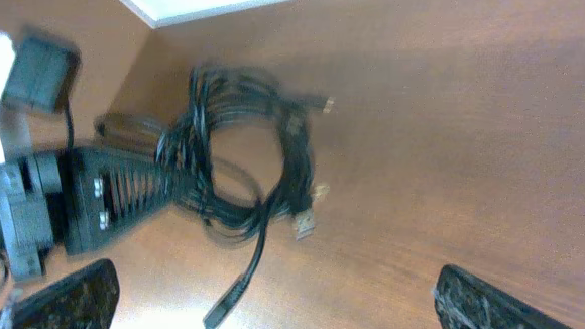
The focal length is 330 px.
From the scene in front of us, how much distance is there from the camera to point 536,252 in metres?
0.28

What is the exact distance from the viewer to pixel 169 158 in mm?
225

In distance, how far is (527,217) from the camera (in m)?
0.29

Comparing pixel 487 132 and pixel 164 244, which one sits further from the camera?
pixel 164 244

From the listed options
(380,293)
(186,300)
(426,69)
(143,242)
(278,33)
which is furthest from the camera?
(278,33)

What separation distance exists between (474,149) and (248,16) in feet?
1.62

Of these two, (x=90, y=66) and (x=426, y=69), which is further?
(x=90, y=66)

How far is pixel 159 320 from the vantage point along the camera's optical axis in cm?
45.0

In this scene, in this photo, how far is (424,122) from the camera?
1.215 feet

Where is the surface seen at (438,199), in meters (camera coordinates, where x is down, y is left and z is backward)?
(0.035, -0.144, -0.331)

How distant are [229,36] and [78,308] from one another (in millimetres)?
647

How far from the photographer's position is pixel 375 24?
46.3 centimetres

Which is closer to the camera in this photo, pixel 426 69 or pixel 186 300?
pixel 426 69

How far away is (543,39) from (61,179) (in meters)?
0.44

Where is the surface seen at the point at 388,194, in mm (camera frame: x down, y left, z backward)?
(32, -104, -358)

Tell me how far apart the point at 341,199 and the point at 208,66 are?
41.9cm

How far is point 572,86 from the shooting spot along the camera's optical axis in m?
0.31

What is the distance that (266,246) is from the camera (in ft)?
1.35

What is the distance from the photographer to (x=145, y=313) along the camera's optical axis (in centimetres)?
46.9

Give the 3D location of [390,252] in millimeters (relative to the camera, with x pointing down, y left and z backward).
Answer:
(89, -99, -333)

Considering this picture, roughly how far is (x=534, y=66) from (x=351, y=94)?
193 mm

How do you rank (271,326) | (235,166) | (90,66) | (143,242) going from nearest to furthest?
(271,326), (235,166), (143,242), (90,66)

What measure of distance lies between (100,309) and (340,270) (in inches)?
11.64
